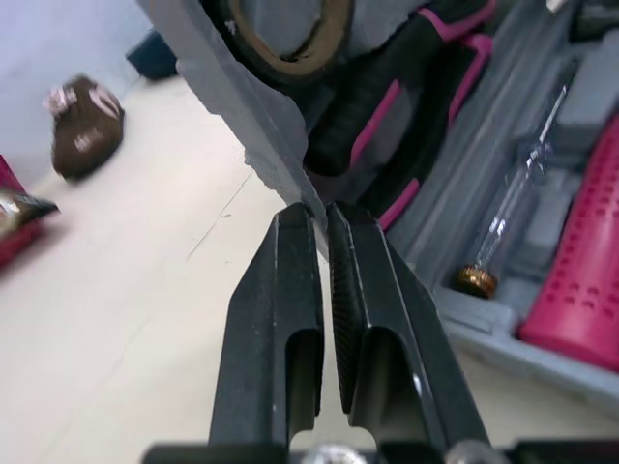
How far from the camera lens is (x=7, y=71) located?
450 millimetres

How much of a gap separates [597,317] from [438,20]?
0.104m

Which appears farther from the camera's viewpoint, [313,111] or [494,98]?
[494,98]

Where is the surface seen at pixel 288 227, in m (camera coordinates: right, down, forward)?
(-0.004, -0.001, 0.079)

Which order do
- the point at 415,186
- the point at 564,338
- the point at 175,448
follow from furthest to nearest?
the point at 415,186 → the point at 564,338 → the point at 175,448

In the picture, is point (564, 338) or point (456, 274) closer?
point (564, 338)

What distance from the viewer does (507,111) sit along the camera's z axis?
162 millimetres

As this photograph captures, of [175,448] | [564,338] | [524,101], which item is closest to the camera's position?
[175,448]

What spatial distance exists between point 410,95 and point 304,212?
68 millimetres

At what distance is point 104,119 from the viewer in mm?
449

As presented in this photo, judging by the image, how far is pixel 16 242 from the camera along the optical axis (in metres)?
0.370

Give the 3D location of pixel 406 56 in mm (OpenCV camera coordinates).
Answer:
(31, -56, 121)

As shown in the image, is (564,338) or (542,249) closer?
(564,338)

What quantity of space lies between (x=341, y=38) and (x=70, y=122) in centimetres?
43.6

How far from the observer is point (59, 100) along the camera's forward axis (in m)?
0.439

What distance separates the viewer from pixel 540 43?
16.5 cm

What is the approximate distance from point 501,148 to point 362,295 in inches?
5.02

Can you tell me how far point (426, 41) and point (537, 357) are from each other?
0.104 m

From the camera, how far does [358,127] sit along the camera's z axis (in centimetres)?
10.9

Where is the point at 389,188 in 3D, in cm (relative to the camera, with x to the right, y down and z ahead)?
(2.7, -1.4, 12.8)

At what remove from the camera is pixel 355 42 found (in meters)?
0.113

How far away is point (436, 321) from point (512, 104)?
14.1 cm

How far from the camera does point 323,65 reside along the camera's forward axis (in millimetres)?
105
